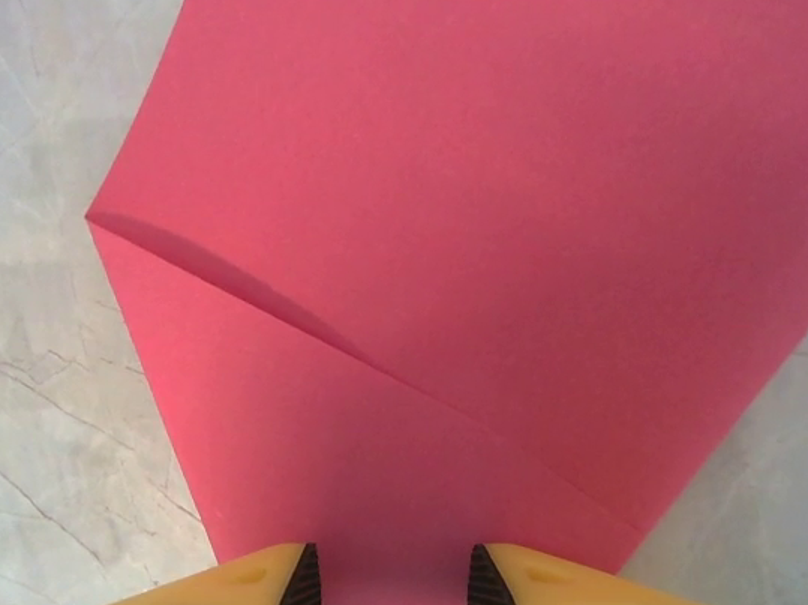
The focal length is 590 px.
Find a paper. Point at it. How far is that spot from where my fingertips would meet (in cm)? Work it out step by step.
Where the fingertips would meet: at (395, 573), depth ~ 9.3 cm
Paper: at (463, 259), depth ~ 8.0 cm
Ahead = object depth - fingertip depth = 8.0 - 9.3 = -1.3 cm
Right of the fingertips ~ 0.9 cm
Down from the fingertips ~ -4.8 cm
Straight-line distance = sqrt(ahead**2 + right**2 + down**2) = sqrt((-1.3)**2 + 0.9**2 + (-4.8)**2) = 5.1 cm
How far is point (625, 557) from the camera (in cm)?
8.4
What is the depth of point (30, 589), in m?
0.125
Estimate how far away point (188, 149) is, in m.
0.088
